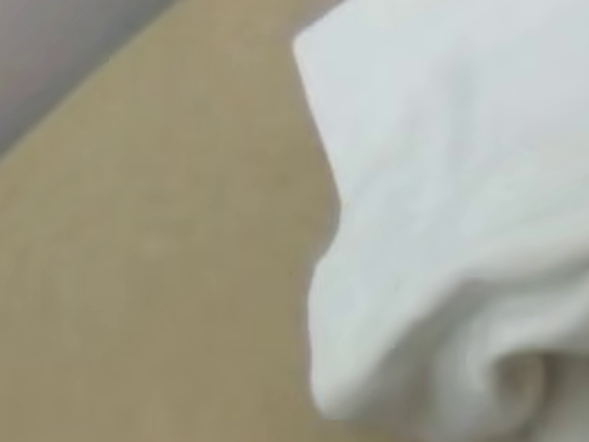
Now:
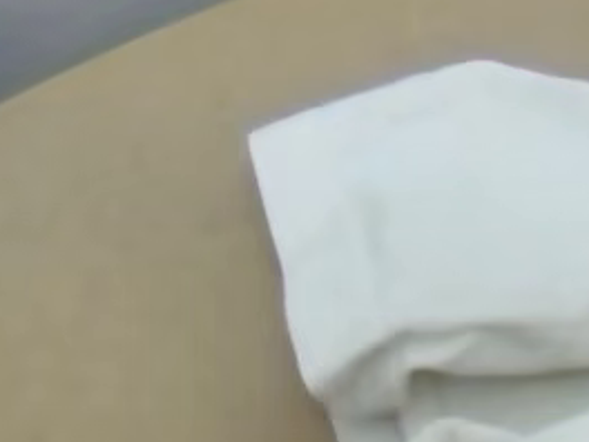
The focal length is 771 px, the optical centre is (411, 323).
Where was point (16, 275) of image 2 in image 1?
[74, 291]
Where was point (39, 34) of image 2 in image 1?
[149, 17]
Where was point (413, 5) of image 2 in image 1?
out of view
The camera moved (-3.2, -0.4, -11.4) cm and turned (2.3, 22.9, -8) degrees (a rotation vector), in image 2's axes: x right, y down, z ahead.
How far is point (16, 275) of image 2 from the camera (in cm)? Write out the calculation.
Match in image 1: (74, 291)
Lens distortion: too large to triangulate
Depth by eye ~ 29.7 cm
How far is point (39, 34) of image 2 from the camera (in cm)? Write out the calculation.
Match in image 1: (149, 17)
Lens distortion: too large to triangulate
Depth by eye ~ 45.0 cm
